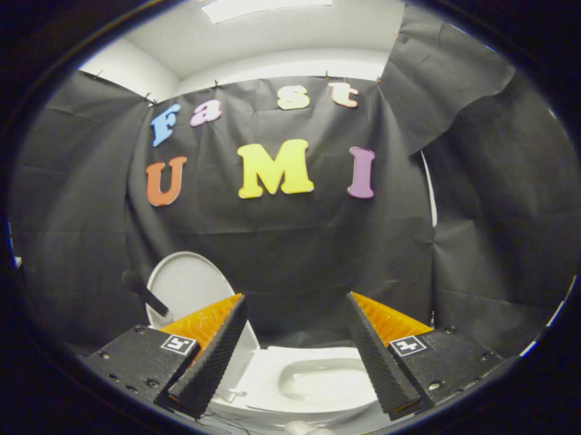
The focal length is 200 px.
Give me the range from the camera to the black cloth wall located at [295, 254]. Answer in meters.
0.990 m

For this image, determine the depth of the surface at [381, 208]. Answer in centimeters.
95.3 cm

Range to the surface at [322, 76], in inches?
38.1 in

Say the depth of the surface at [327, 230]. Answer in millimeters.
979 mm

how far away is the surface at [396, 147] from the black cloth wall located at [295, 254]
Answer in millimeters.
853 mm

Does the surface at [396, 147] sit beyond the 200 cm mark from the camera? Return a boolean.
false

